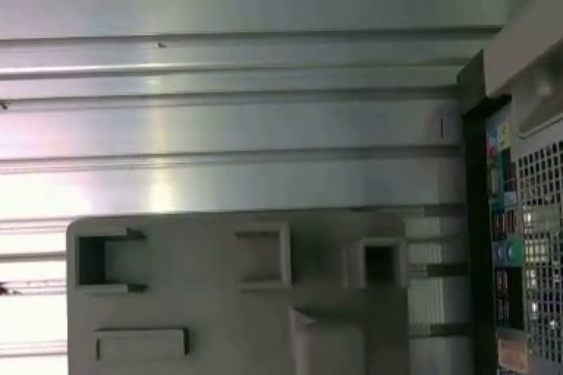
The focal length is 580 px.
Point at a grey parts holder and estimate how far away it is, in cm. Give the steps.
Position in the image: (205, 314)
Edge pixels: (70, 372), (408, 363)
Size in the image = √((408 − 70)² + (372 − 363)²) = 338 px
Real size ≈ 21.6 cm
Distance from the camera = focal length × real size / size in the image = 580 × 21.6 / 338 = 37.1 cm
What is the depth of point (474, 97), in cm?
34.7
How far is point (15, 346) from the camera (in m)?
0.372
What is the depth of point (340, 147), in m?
0.382
